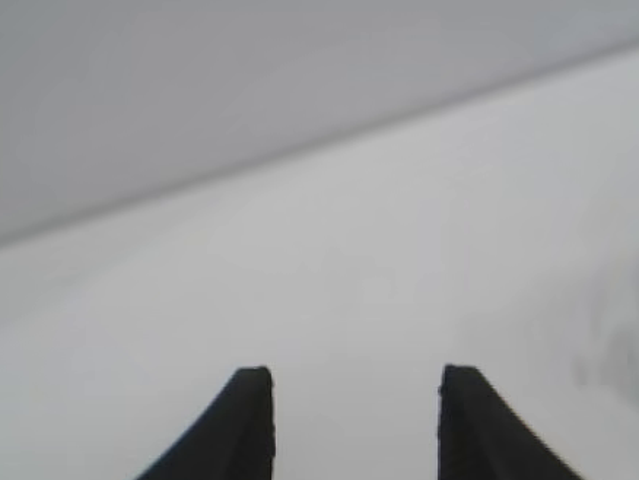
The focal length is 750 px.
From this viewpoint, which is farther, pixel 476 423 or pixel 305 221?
pixel 305 221

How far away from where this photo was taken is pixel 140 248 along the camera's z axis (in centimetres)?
48.8

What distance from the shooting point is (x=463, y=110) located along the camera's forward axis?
511 mm

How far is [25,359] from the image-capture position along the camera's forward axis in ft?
1.461

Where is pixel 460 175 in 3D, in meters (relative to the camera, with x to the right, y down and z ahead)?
(0.088, -0.040, 0.469)

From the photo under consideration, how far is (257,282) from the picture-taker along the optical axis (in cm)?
44.7

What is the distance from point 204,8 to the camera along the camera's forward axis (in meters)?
0.444

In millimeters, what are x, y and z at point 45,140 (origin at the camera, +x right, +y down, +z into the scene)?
(-165, -60, 468)

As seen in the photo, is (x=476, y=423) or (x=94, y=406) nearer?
(x=476, y=423)

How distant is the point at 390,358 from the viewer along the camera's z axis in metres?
0.389

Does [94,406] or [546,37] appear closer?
[94,406]

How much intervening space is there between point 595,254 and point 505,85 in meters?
0.165

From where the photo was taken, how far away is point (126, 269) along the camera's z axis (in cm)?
47.8

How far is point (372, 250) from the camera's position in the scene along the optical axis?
17.45 inches

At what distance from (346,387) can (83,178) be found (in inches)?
9.08

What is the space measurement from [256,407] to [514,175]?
1.255 feet

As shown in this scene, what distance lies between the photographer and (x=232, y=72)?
0.480 meters

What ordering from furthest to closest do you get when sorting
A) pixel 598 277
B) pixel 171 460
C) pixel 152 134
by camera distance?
pixel 152 134 > pixel 598 277 > pixel 171 460

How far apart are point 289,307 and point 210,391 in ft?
0.211

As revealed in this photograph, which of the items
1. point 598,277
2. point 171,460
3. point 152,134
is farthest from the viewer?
point 152,134

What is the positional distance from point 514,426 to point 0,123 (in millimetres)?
423

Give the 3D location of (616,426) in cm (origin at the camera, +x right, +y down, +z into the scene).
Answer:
(13.5, 8.5, 33.6)
